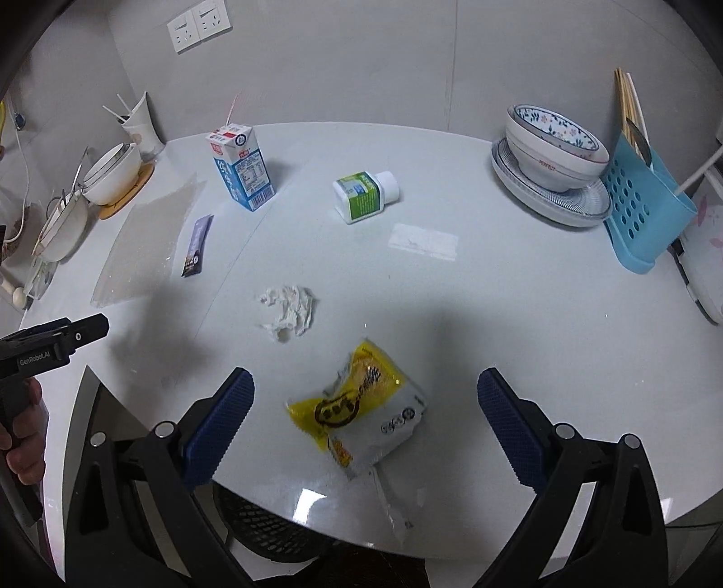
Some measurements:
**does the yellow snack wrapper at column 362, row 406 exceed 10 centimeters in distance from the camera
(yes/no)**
yes

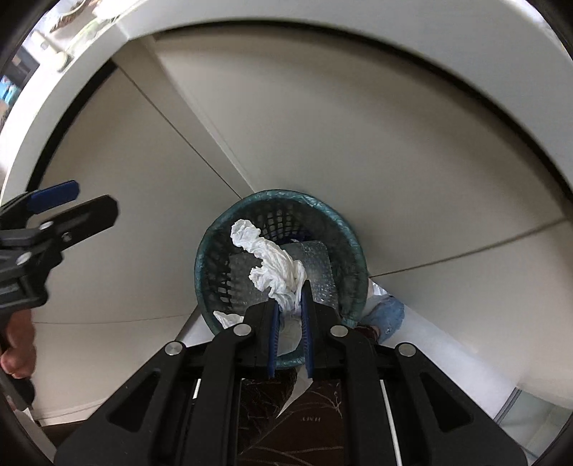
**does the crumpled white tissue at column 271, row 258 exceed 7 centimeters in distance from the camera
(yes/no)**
yes

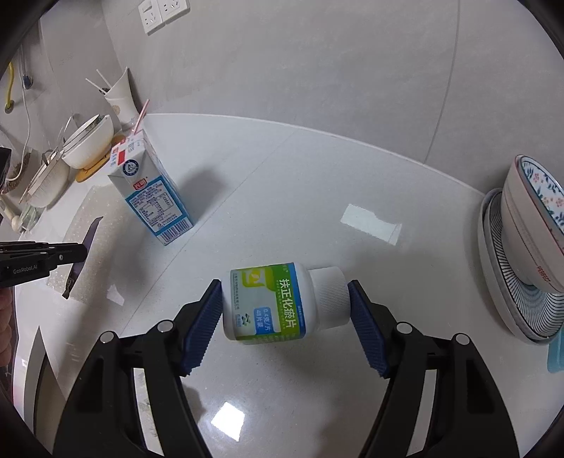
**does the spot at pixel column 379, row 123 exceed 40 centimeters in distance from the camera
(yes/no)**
no

